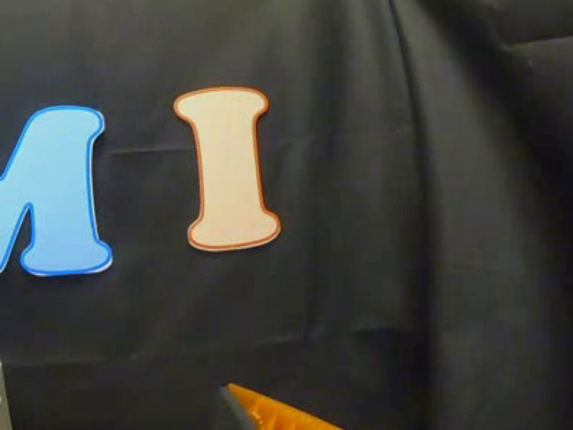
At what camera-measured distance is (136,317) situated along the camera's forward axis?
707 millimetres

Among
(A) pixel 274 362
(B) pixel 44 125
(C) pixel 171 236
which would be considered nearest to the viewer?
(B) pixel 44 125

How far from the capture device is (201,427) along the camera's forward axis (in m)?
0.76

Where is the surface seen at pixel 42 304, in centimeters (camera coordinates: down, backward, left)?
(16.6, -63.8, 37.1)

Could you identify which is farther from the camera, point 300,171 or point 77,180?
point 300,171

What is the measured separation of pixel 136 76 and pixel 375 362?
735mm

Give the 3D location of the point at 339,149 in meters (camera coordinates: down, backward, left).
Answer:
(-0.131, -0.852, -0.102)

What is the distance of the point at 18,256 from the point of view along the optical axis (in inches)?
24.42

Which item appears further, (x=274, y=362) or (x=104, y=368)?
(x=274, y=362)

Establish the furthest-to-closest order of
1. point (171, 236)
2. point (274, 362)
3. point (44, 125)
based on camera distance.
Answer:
1. point (274, 362)
2. point (171, 236)
3. point (44, 125)

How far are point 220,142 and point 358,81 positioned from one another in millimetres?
305

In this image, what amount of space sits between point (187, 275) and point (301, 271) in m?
0.21

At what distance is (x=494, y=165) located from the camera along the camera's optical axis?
68.5 centimetres

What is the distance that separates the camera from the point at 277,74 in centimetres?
81.6

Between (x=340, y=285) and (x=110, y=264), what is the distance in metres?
0.42

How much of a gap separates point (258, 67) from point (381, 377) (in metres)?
0.69

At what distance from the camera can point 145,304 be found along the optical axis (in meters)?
0.71

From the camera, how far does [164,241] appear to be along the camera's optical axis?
2.378 feet

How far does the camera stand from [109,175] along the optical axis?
0.68m

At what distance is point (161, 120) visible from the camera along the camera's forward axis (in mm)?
721

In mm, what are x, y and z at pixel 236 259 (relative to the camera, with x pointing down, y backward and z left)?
(85, -779, 83)

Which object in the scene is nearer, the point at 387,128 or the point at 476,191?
the point at 476,191

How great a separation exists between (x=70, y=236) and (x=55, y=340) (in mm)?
197
